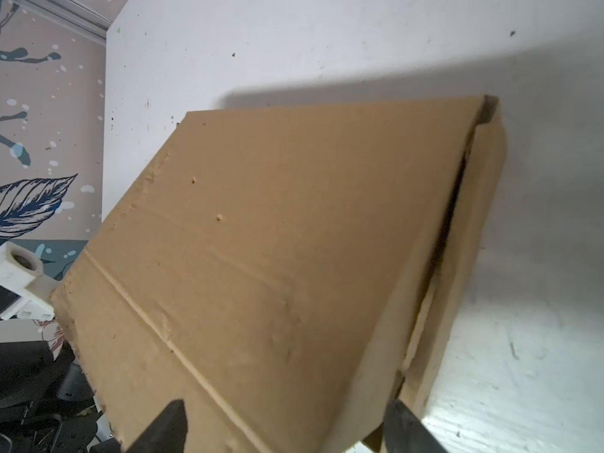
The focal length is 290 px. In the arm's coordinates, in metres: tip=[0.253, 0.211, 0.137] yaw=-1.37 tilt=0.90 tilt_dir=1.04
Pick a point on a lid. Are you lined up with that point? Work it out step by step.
Lid: pixel (277, 242)
Spot straight below the gripper: (415, 344)
Error right in the image ≈ -0.031 m
Error up in the image ≈ 0.057 m
Image right, in the arm's axes = (cos(yaw), sin(yaw)) = (cos(-1.37), sin(-1.37)) = (0.199, -0.980)
Image up, in the arm's axes = (-sin(yaw), cos(yaw)) = (0.980, 0.199)
Move = error right · image right + error up · image up = -0.031 · (0.199, -0.980) + 0.057 · (0.980, 0.199) = (0.050, 0.042) m
New position = tip + move = (0.253, 0.211) + (0.050, 0.042) = (0.303, 0.253) m
Distance to move = √(0.050² + 0.042²) = 0.065 m
Lined up (within 0.02 m)? 0.065 ≥ 0.02, so no
